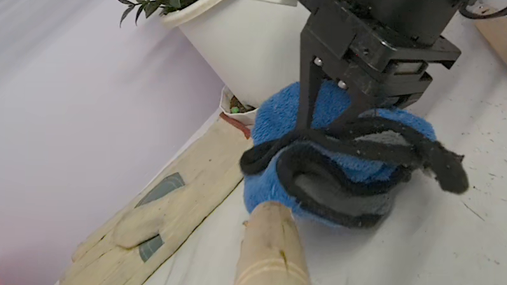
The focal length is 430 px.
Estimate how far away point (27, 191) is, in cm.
48.5
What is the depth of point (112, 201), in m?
0.54
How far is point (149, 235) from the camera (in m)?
0.40
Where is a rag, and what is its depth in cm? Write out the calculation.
Pixel: (334, 171)
Endpoints: (344, 226), (363, 113)
Apparent span = √((363 − 344)² + (226 − 113)²) = 115 px
Actual span ≈ 6.5 cm
Depth = focal length × actual span / apparent span = 430 × 6.5 / 115 = 24.3 cm
